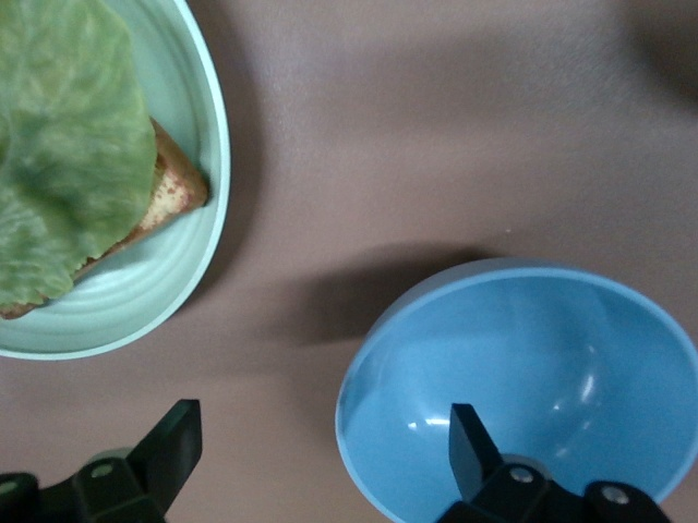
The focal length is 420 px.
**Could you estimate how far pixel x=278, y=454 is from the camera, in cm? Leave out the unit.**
24.3

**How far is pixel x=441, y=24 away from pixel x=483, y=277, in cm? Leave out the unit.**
9.9

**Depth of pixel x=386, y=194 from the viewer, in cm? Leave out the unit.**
18.5

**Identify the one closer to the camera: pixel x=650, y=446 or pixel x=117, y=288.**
pixel x=650, y=446

